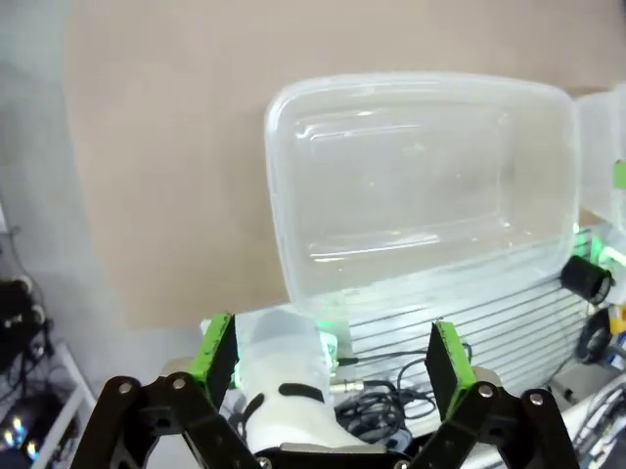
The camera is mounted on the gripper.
Along the camera's viewing axis, pixel (x=499, y=244) is 43.3cm out.
Out of pixel (x=164, y=117) and pixel (x=59, y=234), the one further from the camera is pixel (x=59, y=234).
Relative to the camera, pixel (x=131, y=61) sits at a depth of 31.5cm.
Looking at pixel (x=555, y=309) and pixel (x=149, y=255), the camera sits closer to pixel (x=149, y=255).
The estimated distance from pixel (x=555, y=309) to pixel (x=59, y=234) is 162.1cm.
